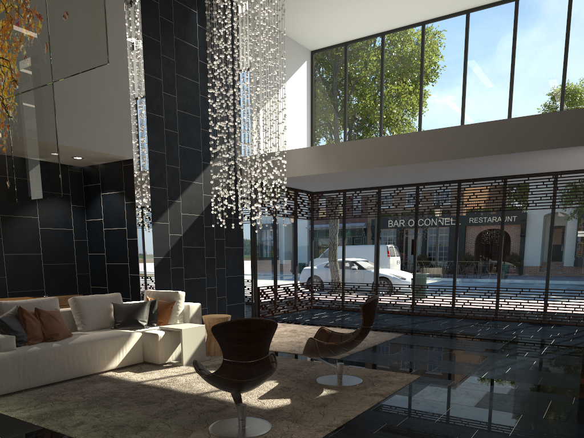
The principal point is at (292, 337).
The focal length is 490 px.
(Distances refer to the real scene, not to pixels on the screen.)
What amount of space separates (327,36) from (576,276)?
7.11 meters

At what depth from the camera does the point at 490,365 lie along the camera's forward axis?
597 centimetres

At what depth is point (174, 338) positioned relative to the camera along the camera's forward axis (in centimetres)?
612

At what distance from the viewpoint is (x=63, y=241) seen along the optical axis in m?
8.06

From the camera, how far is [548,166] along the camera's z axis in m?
8.38

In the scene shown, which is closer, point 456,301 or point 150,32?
point 150,32

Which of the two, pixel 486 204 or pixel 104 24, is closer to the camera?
pixel 104 24

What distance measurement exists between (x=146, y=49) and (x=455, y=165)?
5257mm

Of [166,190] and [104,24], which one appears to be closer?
[104,24]

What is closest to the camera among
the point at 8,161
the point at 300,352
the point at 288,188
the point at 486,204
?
the point at 8,161

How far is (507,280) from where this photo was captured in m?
9.71

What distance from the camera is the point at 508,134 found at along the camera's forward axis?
7272 millimetres

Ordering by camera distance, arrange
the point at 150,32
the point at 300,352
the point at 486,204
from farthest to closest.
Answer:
the point at 486,204 → the point at 150,32 → the point at 300,352

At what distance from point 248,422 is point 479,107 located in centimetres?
859

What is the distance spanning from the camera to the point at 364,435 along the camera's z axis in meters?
3.71

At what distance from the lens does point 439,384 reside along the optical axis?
515cm

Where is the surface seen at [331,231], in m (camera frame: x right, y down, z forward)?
(0.93, -2.52, 11.70)

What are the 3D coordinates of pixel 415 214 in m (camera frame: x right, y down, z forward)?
(2.64, -2.63, 10.50)

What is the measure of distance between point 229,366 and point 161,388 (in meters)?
1.82

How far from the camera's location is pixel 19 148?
276 centimetres

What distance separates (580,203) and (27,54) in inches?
357

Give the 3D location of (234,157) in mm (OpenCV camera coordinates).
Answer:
(-1100, -3445, 9440)

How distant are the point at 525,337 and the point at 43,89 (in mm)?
7521
